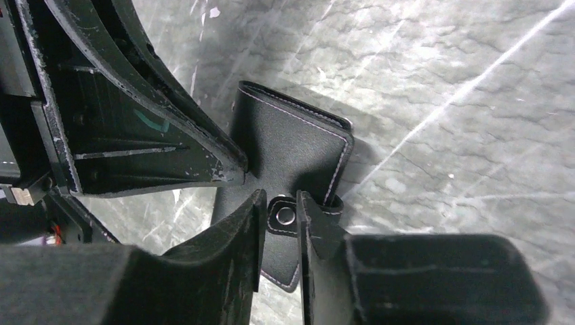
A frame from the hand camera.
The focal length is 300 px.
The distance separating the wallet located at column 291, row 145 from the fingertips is 1 in.
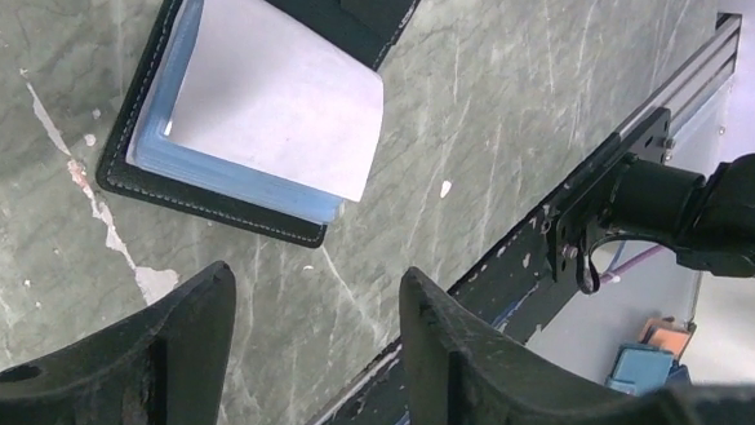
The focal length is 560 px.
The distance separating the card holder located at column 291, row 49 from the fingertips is 4 in.
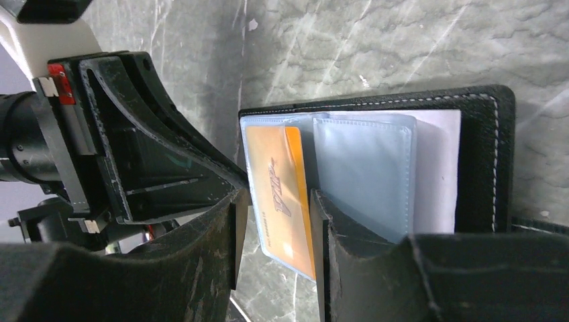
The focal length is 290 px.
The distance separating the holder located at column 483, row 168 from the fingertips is 4 in.
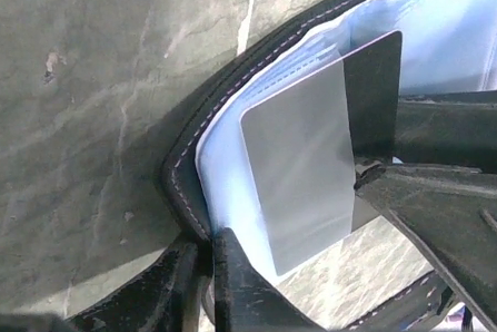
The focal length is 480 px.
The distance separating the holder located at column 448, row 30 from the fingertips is 4 in.
